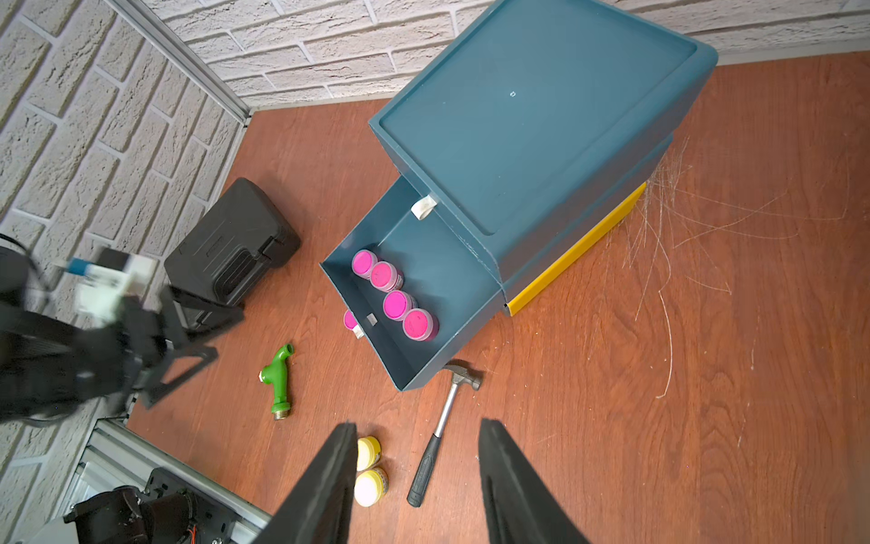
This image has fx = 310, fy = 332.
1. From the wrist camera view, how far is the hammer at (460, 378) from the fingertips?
31.4 cm
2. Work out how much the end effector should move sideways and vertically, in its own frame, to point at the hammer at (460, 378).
right 5.0 cm, then down 20.8 cm
